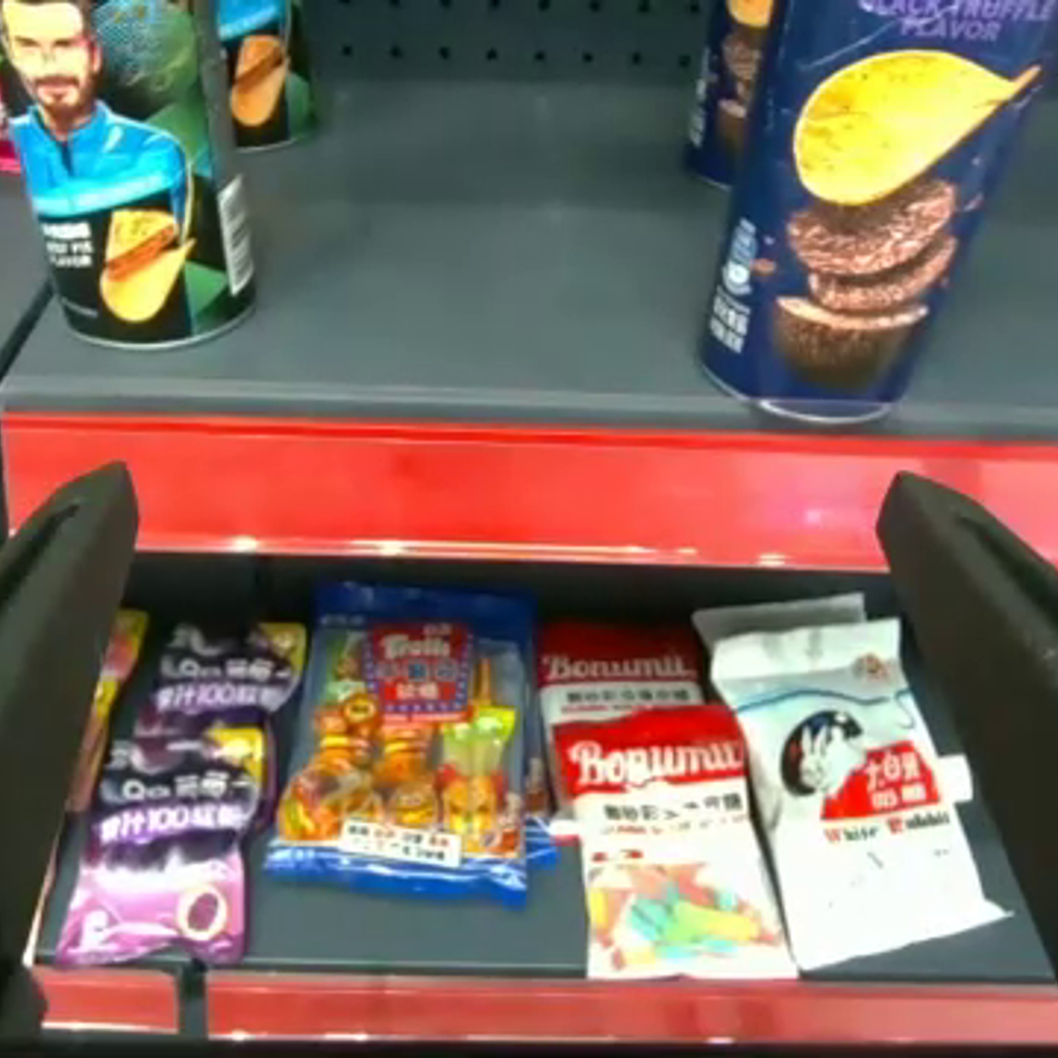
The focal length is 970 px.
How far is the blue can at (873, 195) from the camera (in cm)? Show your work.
True size ~ 6.1 cm
Endpoints: (743, 162), (976, 222)
Apparent size = sqrt((976 - 743)**2 + (222 - 162)**2) = 241 px
Distance = focal length * true size / apparent size = 970 * 6.1 / 241 = 24.6 cm
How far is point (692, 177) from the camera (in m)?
0.408
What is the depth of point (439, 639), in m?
0.697
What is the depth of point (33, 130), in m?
0.265
